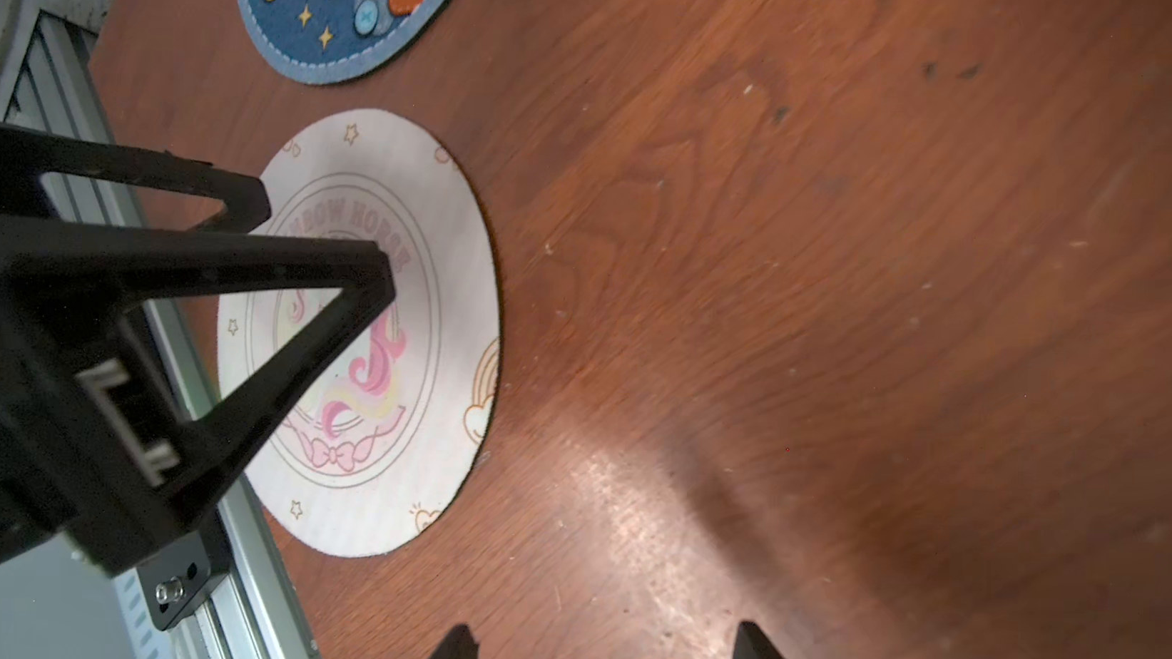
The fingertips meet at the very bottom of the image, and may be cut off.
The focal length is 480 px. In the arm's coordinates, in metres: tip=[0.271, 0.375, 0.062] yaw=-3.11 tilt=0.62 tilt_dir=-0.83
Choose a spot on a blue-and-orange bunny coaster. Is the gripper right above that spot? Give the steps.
Blue-and-orange bunny coaster: at (332, 14)
Where the gripper would land: (685, 565)
Gap right in the image ~ -0.147 m
Gap up in the image ~ 0.189 m
Image right, in the arm's axes = (cos(yaw), sin(yaw)) = (cos(-3.11), sin(-3.11)) = (-1.000, -0.032)
Image up, in the arm's axes = (-sin(yaw), cos(yaw)) = (0.032, -1.000)
Move = gap right * image right + gap up * image up = -0.147 * (-1.000, -0.032) + 0.189 * (0.032, -1.000) = (0.153, -0.184) m
Target = tip + move = (0.271, 0.375) + (0.153, -0.184) = (0.424, 0.191) m
Length of the move = sqrt(0.153**2 + (-0.184)**2) = 0.239 m
Lined up (within 0.02 m)? 0.239 >= 0.02, so no
